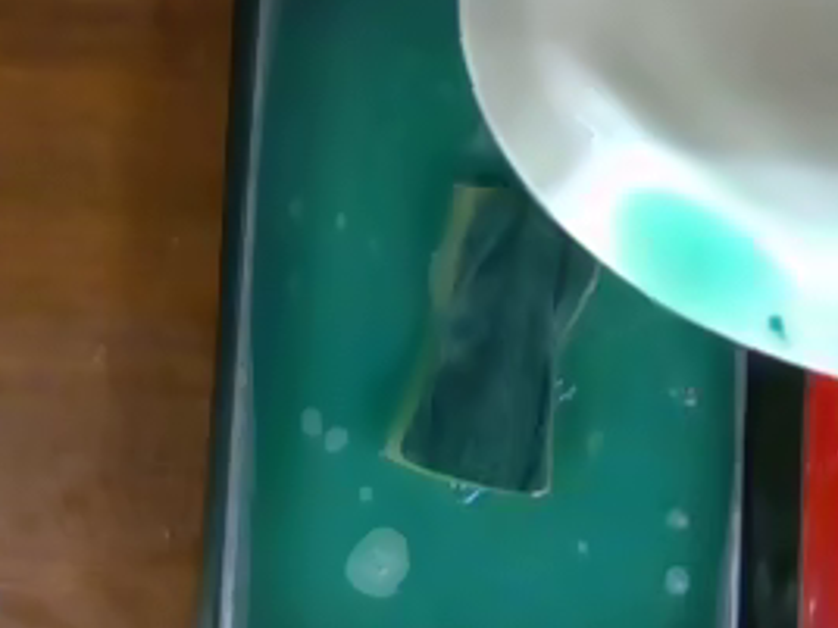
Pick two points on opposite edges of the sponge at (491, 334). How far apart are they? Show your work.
Physical size ≈ 4.6 cm
Edge pixels: (428, 319), (565, 352)
Size in pixels = √((565 − 428)² + (352 − 319)²) = 141 px
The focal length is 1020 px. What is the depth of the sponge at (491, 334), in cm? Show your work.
Depth = focal length × physical size ÷ size in pixels = 1020 × 4.6 ÷ 141 = 33.3 cm
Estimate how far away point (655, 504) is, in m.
0.344
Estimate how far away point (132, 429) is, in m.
0.323
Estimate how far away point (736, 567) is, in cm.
34.6
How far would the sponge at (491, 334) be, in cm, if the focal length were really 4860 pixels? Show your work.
Depth = focal length × physical size ÷ size in pixels = 4860 × 4.6 ÷ 141 = 158.6 cm
